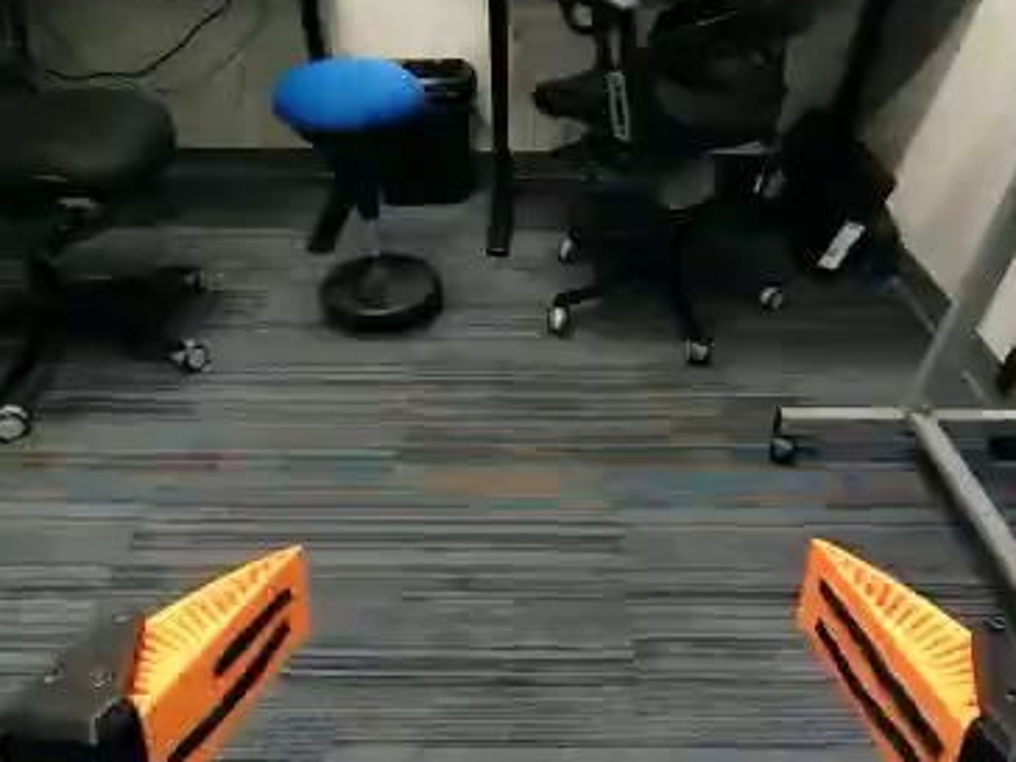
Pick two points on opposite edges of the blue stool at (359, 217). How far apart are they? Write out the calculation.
Actual span ~ 59.8 cm
Edges: (346, 60), (370, 330)
Span in pixels = sqrt((370 - 346)**2 + (330 - 60)**2) = 271 px
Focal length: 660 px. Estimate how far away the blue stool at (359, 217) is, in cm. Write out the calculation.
Depth = focal length * actual span / span in pixels = 660 * 59.8 / 271 = 145.6 cm
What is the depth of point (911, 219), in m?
1.845
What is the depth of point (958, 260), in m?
1.644
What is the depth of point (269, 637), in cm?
17.1
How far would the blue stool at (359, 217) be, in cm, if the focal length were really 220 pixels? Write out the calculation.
Depth = focal length * actual span / span in pixels = 220 * 59.8 / 271 = 48.5 cm
